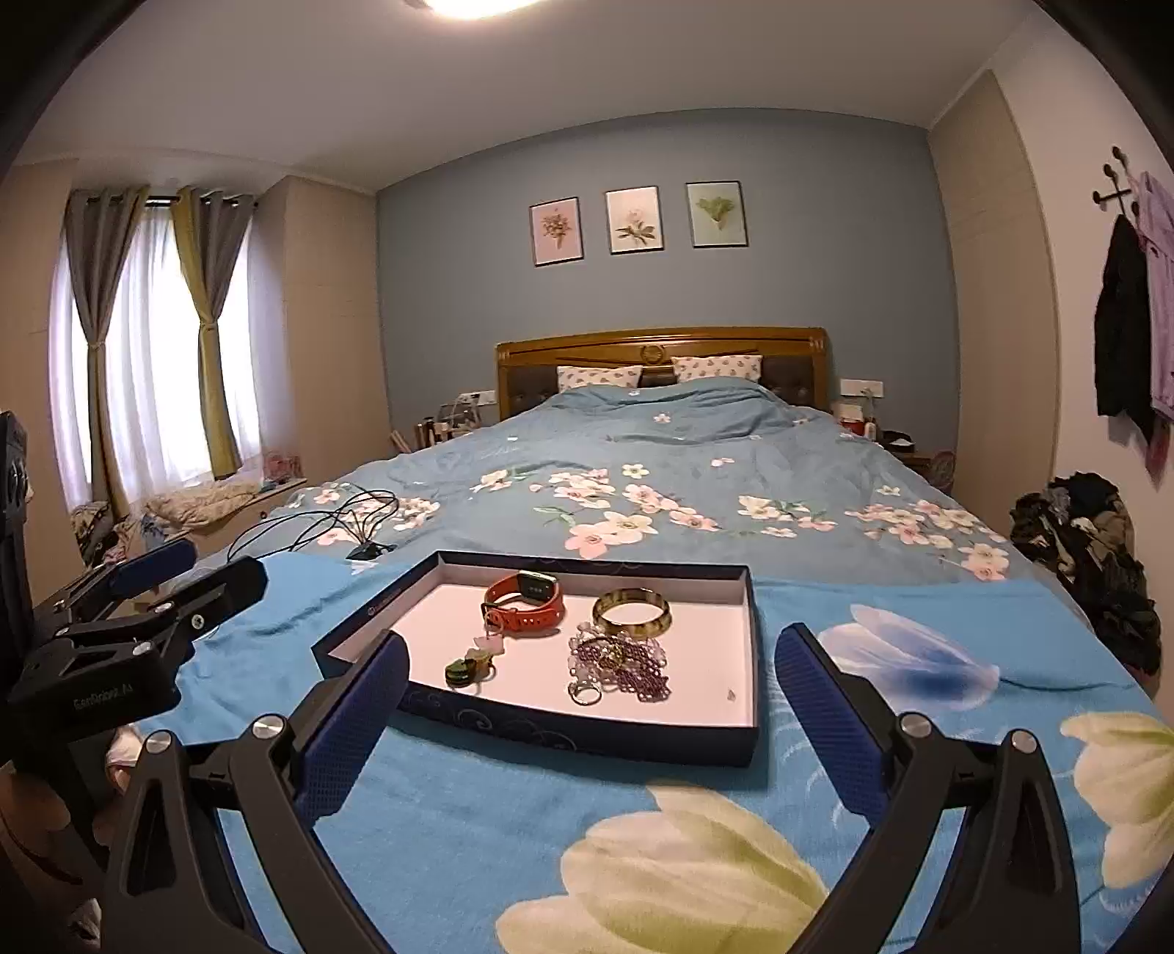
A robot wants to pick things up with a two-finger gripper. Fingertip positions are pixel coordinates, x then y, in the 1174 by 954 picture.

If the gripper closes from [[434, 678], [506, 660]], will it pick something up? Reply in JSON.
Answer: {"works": true}

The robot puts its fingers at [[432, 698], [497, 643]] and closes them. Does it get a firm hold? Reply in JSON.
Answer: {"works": false, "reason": "blocked"}

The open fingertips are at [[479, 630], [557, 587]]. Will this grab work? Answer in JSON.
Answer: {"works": true}

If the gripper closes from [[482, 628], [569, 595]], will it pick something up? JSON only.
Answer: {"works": true}

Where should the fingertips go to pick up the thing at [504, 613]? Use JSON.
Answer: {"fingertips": [[471, 614], [574, 599]]}

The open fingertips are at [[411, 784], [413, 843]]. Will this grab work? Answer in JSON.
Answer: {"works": false, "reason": "misses"}

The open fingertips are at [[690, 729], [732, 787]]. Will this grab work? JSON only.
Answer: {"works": true}

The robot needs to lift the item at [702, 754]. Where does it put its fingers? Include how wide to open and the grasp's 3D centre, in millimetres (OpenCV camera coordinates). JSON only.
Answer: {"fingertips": [[723, 719], [740, 790]], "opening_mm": 52, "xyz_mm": [75, 128, 204]}

